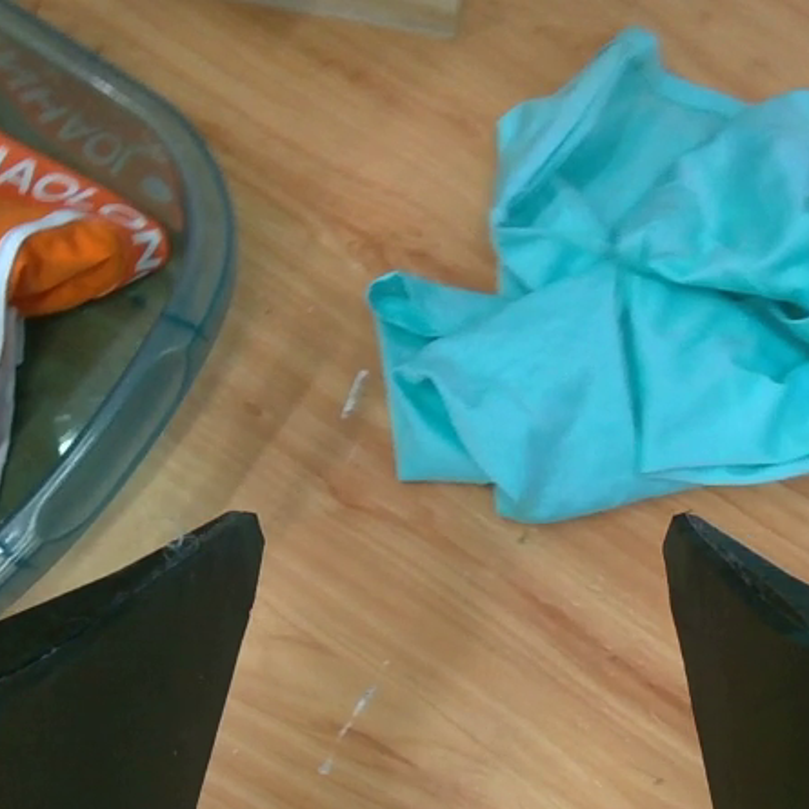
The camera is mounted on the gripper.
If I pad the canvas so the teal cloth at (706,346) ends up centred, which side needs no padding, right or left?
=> left
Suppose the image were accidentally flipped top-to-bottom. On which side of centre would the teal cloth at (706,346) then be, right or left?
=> right
